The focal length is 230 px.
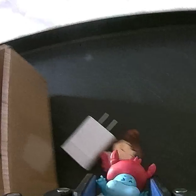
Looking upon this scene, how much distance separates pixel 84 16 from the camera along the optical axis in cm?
37.2

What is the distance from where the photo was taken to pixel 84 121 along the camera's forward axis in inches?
10.74

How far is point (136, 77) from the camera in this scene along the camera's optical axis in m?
0.283

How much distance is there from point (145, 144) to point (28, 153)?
0.125 metres

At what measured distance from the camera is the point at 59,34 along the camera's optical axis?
315mm

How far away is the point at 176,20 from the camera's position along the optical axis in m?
0.290

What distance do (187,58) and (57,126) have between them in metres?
0.185

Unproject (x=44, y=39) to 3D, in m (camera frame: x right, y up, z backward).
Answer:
(-0.077, 0.084, -0.321)

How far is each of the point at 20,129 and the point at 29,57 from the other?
0.171m

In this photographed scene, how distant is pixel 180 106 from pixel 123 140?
3.20 inches

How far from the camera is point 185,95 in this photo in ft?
0.854

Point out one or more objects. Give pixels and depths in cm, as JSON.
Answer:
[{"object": "open cardboard box", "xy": [22, 118], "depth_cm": 20.2}, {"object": "brown-haired doll", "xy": [130, 144], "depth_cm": 22.7}, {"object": "white charger plug", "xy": [90, 144], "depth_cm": 24.1}]

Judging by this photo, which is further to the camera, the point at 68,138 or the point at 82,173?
the point at 68,138

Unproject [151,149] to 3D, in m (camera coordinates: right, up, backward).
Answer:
(0.058, -0.056, -0.242)

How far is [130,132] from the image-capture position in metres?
0.239

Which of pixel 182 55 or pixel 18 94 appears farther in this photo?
pixel 182 55

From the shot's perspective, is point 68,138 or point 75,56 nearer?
point 68,138

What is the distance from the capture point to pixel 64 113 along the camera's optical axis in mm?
284
